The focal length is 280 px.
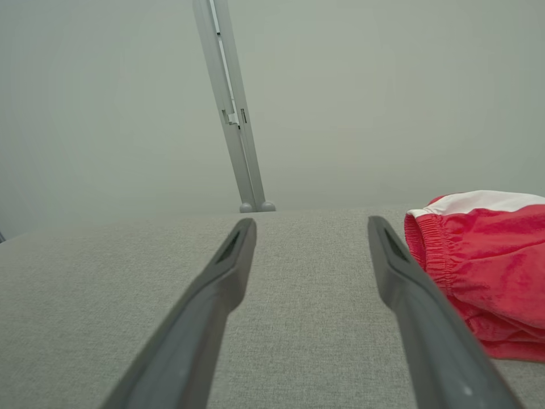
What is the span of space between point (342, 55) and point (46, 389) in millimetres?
699

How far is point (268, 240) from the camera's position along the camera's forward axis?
1.323ft

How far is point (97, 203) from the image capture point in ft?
3.108

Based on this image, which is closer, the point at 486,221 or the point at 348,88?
the point at 486,221

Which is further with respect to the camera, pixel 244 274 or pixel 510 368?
pixel 510 368

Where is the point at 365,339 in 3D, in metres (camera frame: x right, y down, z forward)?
(0.081, 0.118, 0.236)

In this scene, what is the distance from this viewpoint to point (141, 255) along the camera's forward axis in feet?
1.380

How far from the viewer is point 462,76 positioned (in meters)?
0.564

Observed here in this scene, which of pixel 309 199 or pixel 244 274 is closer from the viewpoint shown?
pixel 244 274

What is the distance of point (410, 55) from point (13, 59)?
101.1 centimetres

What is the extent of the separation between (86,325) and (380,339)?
0.304 m

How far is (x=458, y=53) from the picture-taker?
548 mm

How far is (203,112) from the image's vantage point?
0.738 meters

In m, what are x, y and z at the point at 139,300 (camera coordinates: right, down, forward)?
(-0.151, 0.110, 0.333)

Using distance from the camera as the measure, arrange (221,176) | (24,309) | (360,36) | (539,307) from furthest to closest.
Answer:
(221,176)
(360,36)
(24,309)
(539,307)

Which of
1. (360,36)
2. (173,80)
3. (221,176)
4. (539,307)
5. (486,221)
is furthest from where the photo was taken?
(221,176)

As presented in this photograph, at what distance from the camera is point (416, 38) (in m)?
0.555

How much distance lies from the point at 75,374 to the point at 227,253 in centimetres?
27.2

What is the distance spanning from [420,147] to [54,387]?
2.444 ft

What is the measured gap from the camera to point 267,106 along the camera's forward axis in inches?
27.28

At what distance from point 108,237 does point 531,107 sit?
0.902m

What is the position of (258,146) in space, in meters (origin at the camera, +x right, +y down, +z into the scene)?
(-0.036, -0.154, 0.748)

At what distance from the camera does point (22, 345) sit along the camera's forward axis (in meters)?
0.307
